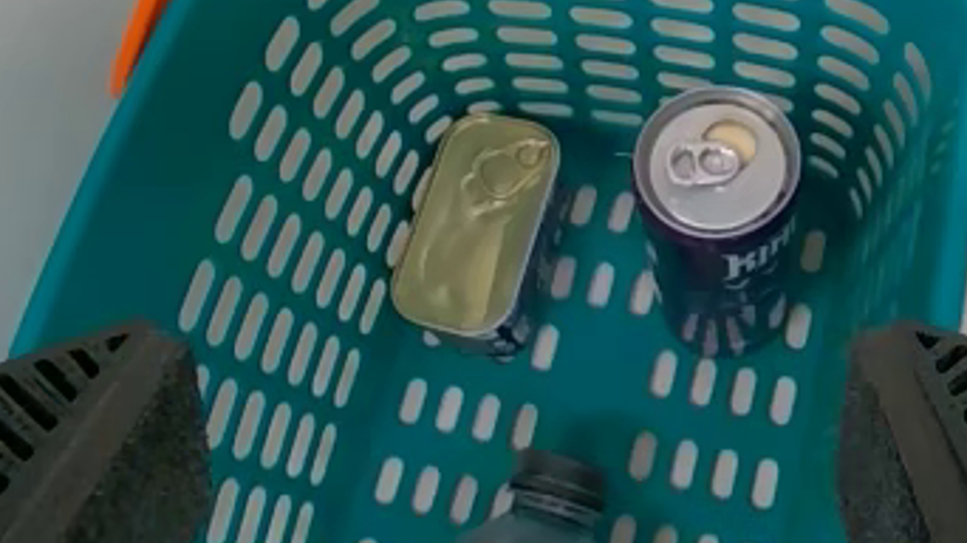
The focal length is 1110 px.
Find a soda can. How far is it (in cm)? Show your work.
Position in the image: (719, 148)
Opposite edges: (643, 222), (793, 222)
Size in pixels = 793 - 643 = 150 px
Real size ≈ 5.0 cm
Distance from the camera = focal length × real size / size in pixels = 1110 × 5.0 / 150 = 37.0 cm
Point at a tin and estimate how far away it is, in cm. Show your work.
Position in the image: (473, 267)
Opposite edges: (451, 340), (522, 119)
Size in pixels = √((522 - 451)² + (340 - 119)²) = 232 px
Real size ≈ 10.7 cm
Distance from the camera = focal length × real size / size in pixels = 1110 × 10.7 / 232 = 51.2 cm
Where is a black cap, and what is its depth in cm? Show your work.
Position in the image: (561, 479)
Opposite edges: (518, 468), (602, 491)
Size in pixels = √((602 - 518)² + (491 - 468)²) = 87 px
Real size ≈ 3.5 cm
Distance from the camera = focal length × real size / size in pixels = 1110 × 3.5 / 87 = 44.7 cm
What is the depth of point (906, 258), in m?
0.34
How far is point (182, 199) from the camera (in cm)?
37.3
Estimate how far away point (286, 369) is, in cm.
44.3
